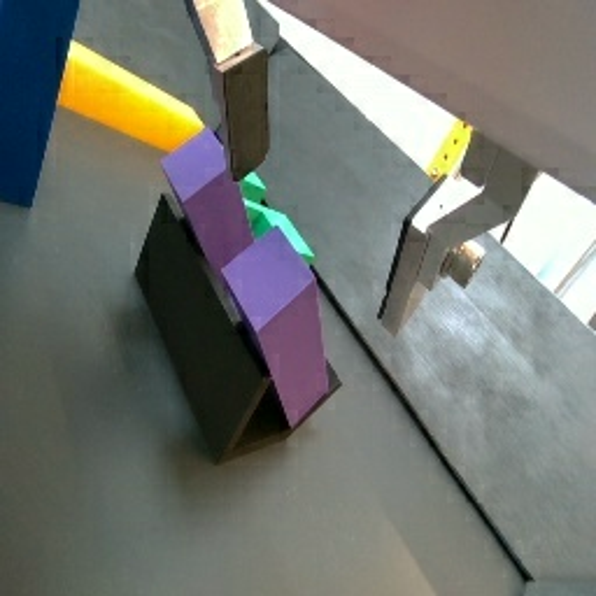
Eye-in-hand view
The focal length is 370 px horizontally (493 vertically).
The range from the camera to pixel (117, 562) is 5 inches.
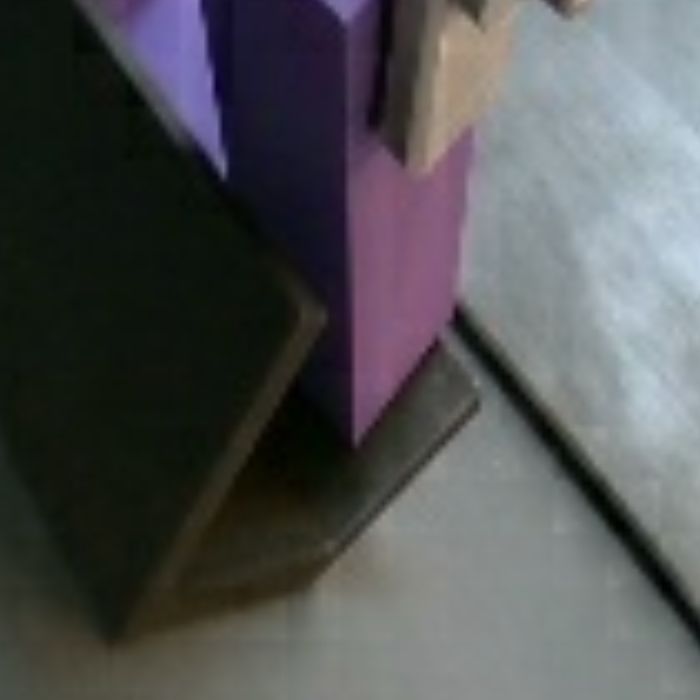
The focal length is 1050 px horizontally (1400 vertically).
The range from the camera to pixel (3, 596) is 6 inches.
